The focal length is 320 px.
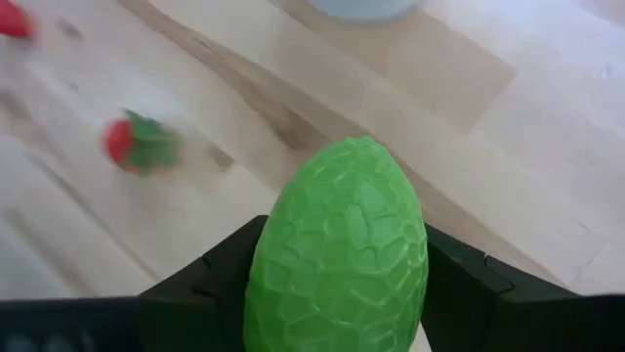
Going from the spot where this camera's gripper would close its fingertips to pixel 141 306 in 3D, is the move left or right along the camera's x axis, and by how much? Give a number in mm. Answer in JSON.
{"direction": "left", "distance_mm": 29}

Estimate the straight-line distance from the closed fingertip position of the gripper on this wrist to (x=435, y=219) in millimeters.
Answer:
82

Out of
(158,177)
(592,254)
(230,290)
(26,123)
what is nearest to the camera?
(230,290)

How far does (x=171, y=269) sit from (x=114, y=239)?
4.4cm

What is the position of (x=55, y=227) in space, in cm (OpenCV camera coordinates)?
(-17.1, 3.4, 20.9)

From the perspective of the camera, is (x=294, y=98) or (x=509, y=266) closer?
(x=509, y=266)

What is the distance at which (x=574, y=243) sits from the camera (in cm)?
15.8

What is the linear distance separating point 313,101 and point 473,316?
0.143 metres

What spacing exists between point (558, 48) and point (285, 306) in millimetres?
192

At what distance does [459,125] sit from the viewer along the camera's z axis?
0.171 m

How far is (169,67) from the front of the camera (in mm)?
203

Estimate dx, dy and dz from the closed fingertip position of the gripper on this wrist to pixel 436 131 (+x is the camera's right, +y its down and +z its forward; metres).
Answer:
(0.057, -0.043, 0.064)

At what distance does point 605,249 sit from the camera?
15.6 cm

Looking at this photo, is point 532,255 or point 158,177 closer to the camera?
point 532,255

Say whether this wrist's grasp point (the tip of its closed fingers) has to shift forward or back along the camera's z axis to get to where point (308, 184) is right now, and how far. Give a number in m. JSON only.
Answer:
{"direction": "back", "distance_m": 0.030}

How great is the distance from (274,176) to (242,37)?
3.50 inches

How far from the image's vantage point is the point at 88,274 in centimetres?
20.2

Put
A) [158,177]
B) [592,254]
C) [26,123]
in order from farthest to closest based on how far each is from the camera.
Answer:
[26,123]
[158,177]
[592,254]

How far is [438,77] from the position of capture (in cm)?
17.5

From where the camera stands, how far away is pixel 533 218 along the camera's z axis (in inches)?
6.37

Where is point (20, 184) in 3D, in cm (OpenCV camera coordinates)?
(-20.1, 0.6, 21.6)

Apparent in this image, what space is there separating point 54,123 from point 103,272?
10.7 cm

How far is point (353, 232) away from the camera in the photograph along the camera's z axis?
7.0cm

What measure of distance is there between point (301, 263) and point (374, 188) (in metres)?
0.025

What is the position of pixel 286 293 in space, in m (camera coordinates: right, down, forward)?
(-0.005, 0.025, 0.069)

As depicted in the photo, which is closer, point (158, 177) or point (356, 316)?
point (356, 316)

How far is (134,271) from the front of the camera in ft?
0.646
